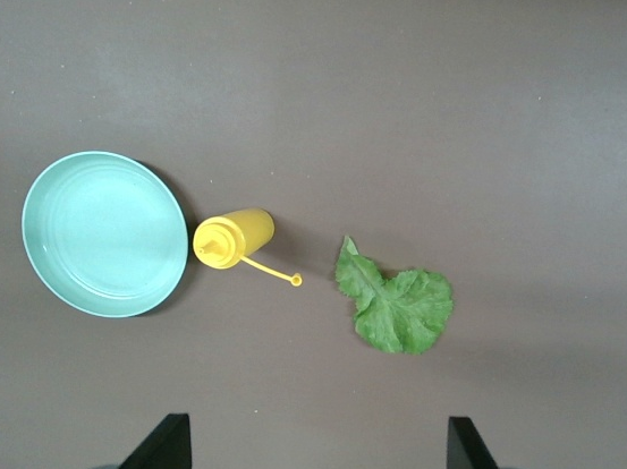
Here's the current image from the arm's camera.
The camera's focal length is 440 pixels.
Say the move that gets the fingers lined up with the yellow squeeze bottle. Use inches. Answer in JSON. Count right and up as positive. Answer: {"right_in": -3.9, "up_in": 2.2}
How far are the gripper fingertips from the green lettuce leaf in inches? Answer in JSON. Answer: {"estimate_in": 15.1}
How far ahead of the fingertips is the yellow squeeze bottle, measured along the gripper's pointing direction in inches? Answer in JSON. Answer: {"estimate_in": 9.1}
